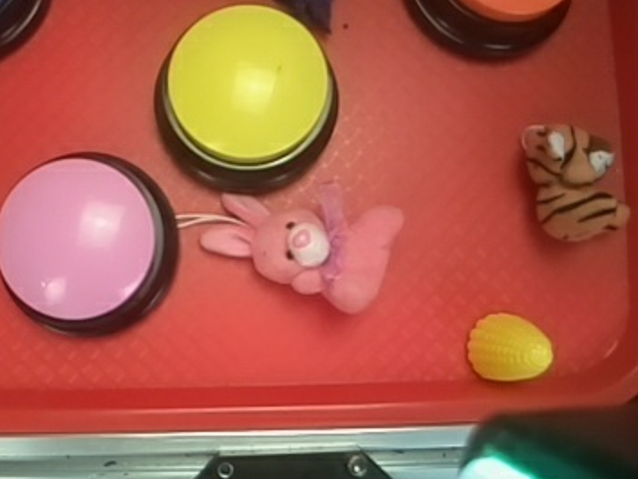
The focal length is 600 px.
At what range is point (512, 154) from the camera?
12.46 inches

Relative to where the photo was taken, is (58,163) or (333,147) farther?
(333,147)

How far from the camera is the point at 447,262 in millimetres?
305

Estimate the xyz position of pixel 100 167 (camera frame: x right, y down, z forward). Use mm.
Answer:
(-95, -33, 257)

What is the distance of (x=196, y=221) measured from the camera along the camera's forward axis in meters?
0.288

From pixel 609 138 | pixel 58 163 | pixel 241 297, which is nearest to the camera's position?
pixel 58 163

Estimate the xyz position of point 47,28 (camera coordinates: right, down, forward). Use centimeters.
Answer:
(-13.6, -10.9, 29.4)

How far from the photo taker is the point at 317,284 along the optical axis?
0.867ft

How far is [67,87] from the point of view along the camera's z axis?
11.46 inches

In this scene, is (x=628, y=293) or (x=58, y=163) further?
(x=628, y=293)

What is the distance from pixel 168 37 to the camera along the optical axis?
302 mm

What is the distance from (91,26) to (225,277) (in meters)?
0.145

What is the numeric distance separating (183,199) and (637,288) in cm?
23.2

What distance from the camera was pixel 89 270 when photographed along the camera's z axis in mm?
249

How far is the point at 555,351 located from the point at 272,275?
5.88 inches

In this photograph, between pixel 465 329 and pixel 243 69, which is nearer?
pixel 243 69

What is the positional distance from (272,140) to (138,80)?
0.085m

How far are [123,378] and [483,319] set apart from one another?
0.586 feet

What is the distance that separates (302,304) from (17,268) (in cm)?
13.4

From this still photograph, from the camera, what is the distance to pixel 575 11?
1.093 ft

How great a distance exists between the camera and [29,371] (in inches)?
10.64

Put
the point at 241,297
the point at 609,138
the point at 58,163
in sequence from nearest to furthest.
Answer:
the point at 58,163 → the point at 241,297 → the point at 609,138

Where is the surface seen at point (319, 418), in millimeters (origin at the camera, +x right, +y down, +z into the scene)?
(1, 83, 275)
